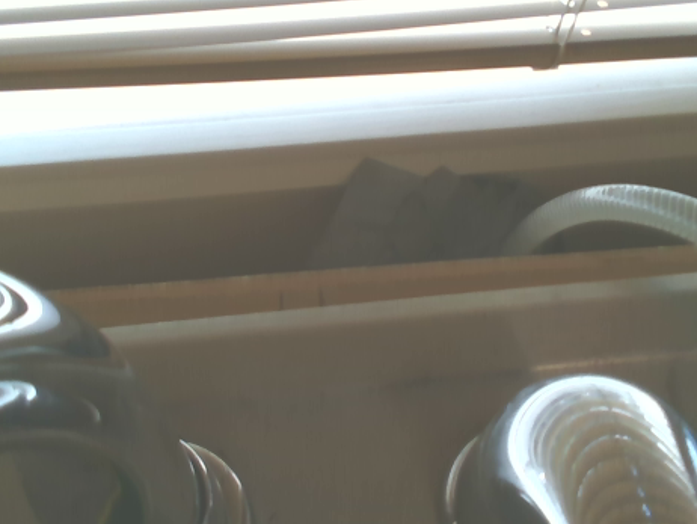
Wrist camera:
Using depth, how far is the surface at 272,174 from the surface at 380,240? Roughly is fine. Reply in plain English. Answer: The distance is about 3 in.
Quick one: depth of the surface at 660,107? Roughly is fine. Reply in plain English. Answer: Roughly 17 in.
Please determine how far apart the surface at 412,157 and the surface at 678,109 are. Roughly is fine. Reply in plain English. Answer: Around 5 in, point to point.
